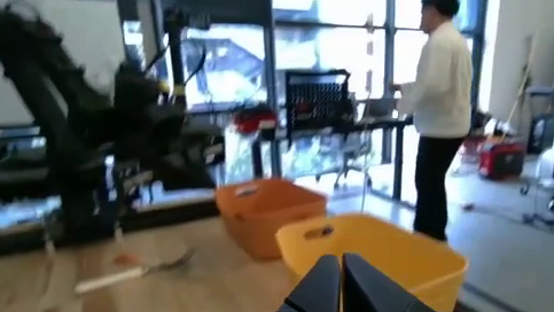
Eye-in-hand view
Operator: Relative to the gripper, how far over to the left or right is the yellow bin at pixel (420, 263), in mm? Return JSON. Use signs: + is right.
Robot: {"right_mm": 127}
